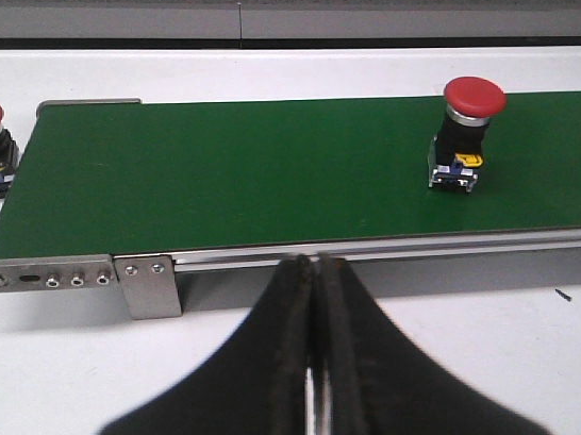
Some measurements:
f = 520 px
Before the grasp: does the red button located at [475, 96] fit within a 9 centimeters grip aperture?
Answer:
Yes
